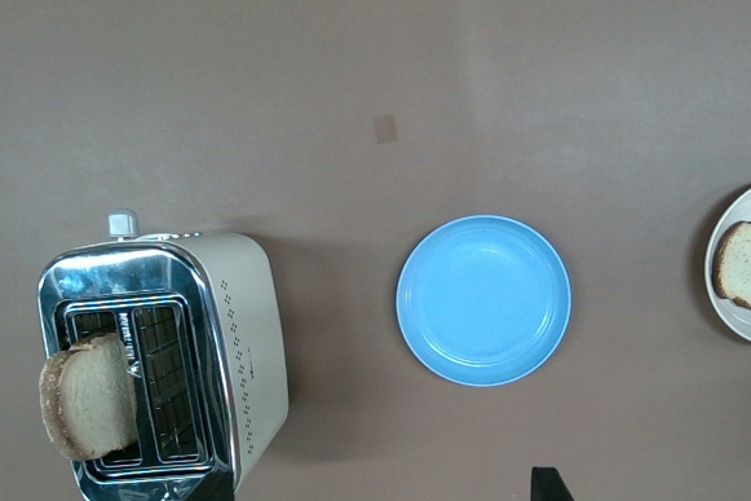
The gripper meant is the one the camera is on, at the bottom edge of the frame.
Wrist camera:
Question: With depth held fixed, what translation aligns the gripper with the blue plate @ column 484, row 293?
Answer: Right by 8.7 centimeters / up by 2.0 centimeters.

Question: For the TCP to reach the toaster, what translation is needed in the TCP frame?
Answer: Left by 18.2 centimeters / up by 2.9 centimeters / forward by 25.6 centimeters.

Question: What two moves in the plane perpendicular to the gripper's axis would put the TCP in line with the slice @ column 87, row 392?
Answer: Left by 26.0 centimeters / down by 4.4 centimeters.

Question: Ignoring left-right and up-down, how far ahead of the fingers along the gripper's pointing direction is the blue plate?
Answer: ~42.4 centimeters.

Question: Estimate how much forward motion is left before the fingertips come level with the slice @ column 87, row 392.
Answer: ~23.8 centimeters.

